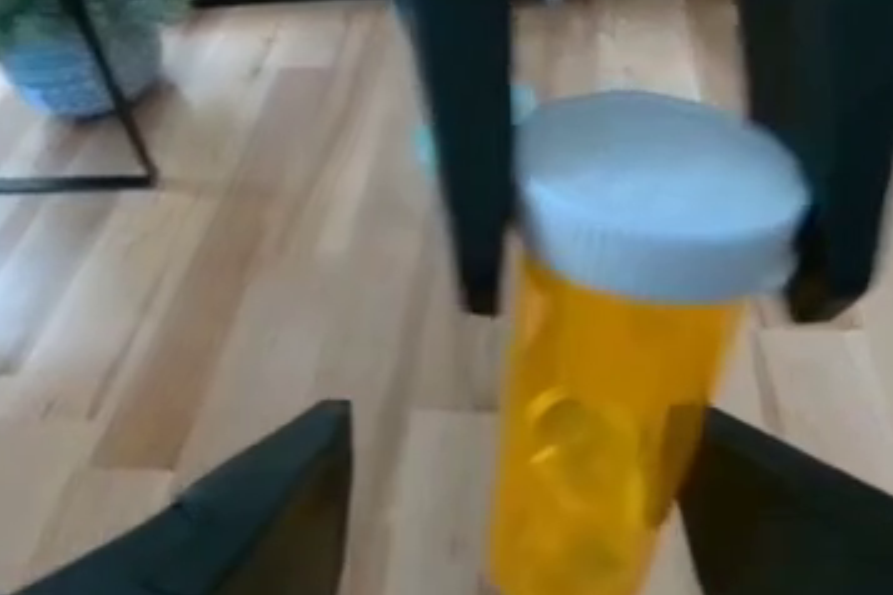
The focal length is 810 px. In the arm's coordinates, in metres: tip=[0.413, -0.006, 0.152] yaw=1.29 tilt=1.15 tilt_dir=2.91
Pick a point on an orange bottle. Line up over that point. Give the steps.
Orange bottle: at (614, 408)
Where the gripper would land: (531, 443)
Error right in the image ≈ 0.009 m
Error up in the image ≈ -0.011 m (as if seen from straight overhead; perspective puts the point's pixel above the landing spot)
Image right, in the arm's axes = (cos(yaw), sin(yaw)) = (cos(1.29), sin(1.29)) = (0.277, 0.961)
Image up, in the arm's axes = (-sin(yaw), cos(yaw)) = (-0.961, 0.277)
Move = error right × image right + error up × image up = 0.009 × (0.277, 0.961) + (-0.011) × (-0.961, 0.277) = (0.013, 0.006) m
New position = tip + move = (0.413, -0.006) + (0.013, 0.006) = (0.426, 0.000) m
Length of the move = √(0.013² + 0.006²) = 0.014 m
Lined up before the move (within 0.02 m)? 0.014 < 0.02, so yes
